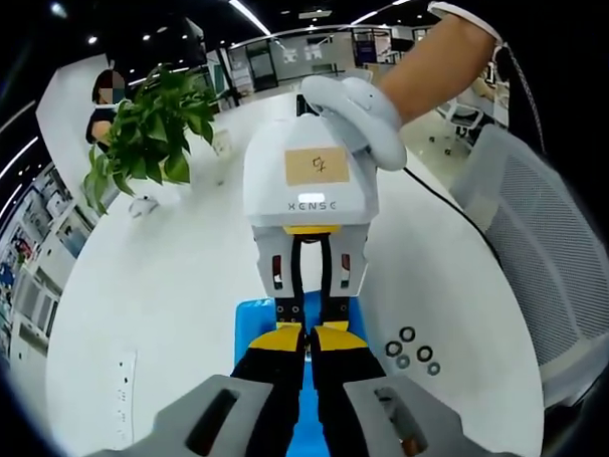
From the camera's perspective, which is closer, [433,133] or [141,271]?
[141,271]

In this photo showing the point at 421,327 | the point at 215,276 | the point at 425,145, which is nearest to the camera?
the point at 421,327

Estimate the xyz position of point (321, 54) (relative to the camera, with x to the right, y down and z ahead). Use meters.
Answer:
(0.424, -4.584, 4.187)

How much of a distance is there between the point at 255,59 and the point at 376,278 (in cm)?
640.2

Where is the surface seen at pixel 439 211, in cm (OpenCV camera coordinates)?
(22.7, -2.9, 30.4)

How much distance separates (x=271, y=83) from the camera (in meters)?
4.938

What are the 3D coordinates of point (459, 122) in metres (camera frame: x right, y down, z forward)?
(1.490, -1.034, 1.441)

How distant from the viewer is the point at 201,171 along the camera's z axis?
23.26 inches

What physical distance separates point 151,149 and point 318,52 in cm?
591.7

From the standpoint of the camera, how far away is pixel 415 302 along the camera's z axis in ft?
0.708

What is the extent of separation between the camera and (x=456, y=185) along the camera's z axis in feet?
1.045

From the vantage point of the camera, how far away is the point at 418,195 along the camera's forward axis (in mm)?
340

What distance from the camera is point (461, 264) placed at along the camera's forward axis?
0.231m

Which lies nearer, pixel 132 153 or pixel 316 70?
pixel 132 153

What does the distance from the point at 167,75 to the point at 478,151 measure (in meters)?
0.652

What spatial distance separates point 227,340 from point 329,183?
23.7 centimetres

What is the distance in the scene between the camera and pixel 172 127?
338 millimetres

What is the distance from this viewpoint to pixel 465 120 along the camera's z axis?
55.84 inches

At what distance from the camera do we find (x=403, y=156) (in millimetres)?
87

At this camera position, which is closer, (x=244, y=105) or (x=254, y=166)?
(x=254, y=166)

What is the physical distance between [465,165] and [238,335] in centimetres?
43.6

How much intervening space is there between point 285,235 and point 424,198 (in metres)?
0.296

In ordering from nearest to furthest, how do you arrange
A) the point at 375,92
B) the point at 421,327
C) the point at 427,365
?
the point at 375,92 < the point at 427,365 < the point at 421,327
